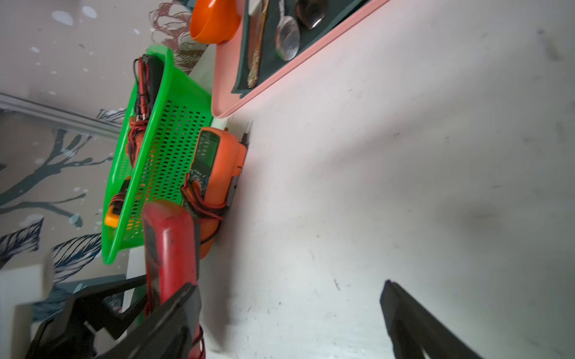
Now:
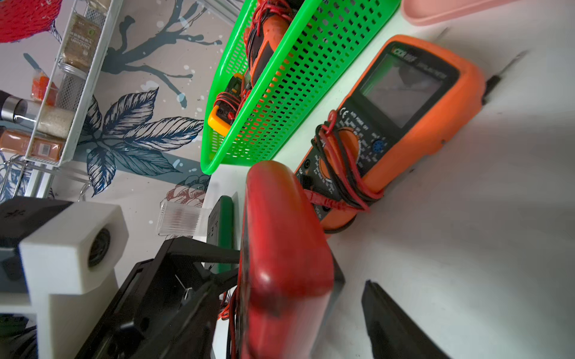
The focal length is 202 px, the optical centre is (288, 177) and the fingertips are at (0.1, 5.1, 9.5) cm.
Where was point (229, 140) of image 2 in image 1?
[123, 222]
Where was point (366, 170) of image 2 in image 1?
[204, 195]
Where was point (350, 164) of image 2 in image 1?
[197, 196]
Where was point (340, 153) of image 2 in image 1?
[192, 194]
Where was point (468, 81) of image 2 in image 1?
[224, 139]
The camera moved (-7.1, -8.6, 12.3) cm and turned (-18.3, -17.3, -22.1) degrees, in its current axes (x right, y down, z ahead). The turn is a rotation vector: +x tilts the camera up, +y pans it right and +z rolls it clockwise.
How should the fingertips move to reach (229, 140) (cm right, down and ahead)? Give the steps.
Same point in image 1: (123, 222)
Lens distortion: small, but non-square pixels can throw off triangulation
Estimated depth ≈ 26.0 cm
Right of the camera ≈ -7.6 cm
Down from the camera ≈ -4.4 cm
From the fingertips = (right, down, depth) - fingertips = (-7.6, -4.4, 26.0) - (0.1, 5.1, 9.5) = (-7.7, -9.5, 16.5) cm
Would closing now pinch that exact spot? no
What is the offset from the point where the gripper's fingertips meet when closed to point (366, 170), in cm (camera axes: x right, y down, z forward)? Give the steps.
Same point in image 1: (204, 195)
Lens distortion: small
Corrected for the turn = (204, 195) rotated by (18.3, 17.3, 22.1) degrees = (278, 111)
Parallax in x = 278 - 366 = -88 px
Pixels from centre = 278 - 288 = -10 px
Depth = (focal length × move right - pixels from centre × move ahead) / parallax = (202 × (-7.1) - (-10) × 12.3) / (-88) = (-1434.2 - (-123)) / (-88) = -1311.2 / (-88) = 14.9 cm
Right of the camera = (x - centre x) × depth / focal length = (366 - 288) × 14.9 / 202 = 5.8 cm
Down from the camera = (y - centre y) × depth / focal length = (170 - 177) × 14.9 / 202 = -0.5 cm
From the fingertips = (right, down, depth) - fingertips = (5.8, -0.5, 14.9) - (0.1, 5.1, 9.5) = (5.7, -5.6, 5.4) cm
Would closing now pinch that exact spot? no
